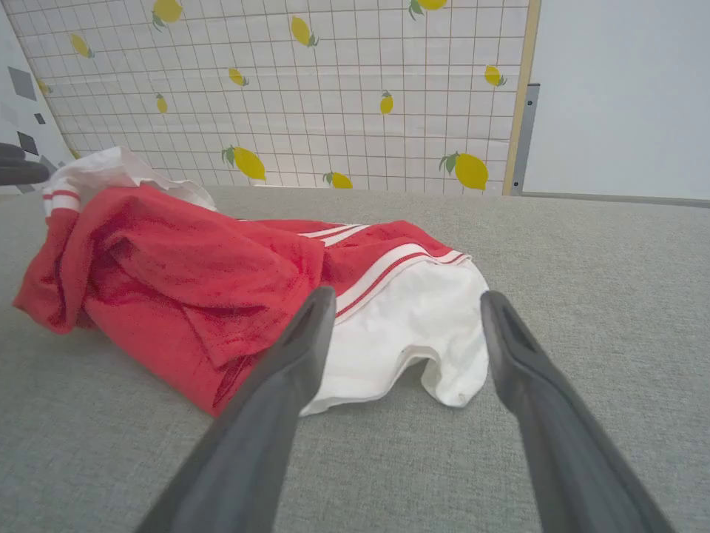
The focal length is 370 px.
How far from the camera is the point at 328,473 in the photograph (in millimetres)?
167

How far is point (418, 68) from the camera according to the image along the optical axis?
2.551 ft

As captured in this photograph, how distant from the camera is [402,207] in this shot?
38.2 cm

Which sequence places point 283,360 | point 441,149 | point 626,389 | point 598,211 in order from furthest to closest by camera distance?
1. point 441,149
2. point 598,211
3. point 626,389
4. point 283,360

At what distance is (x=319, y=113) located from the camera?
89.3cm

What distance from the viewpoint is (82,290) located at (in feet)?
0.741

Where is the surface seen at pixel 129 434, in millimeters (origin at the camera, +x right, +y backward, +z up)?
(-114, -195, -86)

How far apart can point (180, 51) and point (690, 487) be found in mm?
1116

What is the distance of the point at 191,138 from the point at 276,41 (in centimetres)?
36.7

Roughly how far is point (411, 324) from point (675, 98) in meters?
1.055

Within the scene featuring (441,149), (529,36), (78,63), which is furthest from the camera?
(78,63)

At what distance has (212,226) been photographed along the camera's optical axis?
22.7 cm

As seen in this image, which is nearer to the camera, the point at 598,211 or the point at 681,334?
the point at 681,334

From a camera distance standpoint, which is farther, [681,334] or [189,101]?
[189,101]

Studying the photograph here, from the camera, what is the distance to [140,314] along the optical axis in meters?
0.224

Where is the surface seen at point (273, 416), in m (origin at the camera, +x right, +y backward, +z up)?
(-0.015, -0.071, -0.028)

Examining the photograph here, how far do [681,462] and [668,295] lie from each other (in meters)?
0.134

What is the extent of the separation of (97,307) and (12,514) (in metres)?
0.104

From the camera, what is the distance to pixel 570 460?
0.058 m

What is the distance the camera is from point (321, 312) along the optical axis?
0.097 metres

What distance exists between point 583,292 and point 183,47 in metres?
1.010

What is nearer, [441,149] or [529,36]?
[529,36]

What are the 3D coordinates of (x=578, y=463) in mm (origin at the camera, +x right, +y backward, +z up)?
(38, -57, -33)
